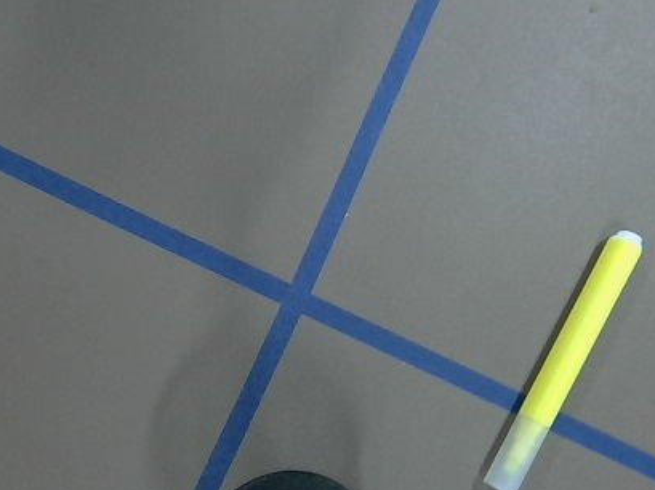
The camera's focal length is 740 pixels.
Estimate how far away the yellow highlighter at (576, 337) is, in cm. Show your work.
Actual size ≈ 13.2 cm
Edge pixels: (498, 488), (631, 233)
Apparent size = sqrt((631 - 498)^2 + (488 - 233)^2) = 288 px
Distance from the camera = focal length * actual size / apparent size = 740 * 13.2 / 288 = 33.9 cm
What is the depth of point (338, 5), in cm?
34.5
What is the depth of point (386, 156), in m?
0.344
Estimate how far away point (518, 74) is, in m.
0.353
